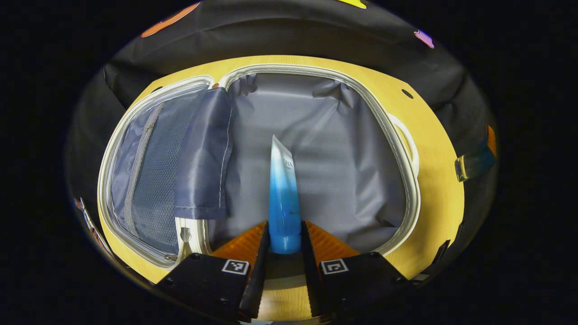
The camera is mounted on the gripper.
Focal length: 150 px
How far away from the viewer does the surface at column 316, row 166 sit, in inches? 7.1
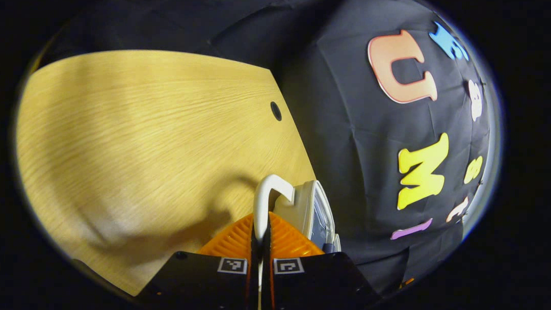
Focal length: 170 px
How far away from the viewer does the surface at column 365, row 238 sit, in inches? 26.8
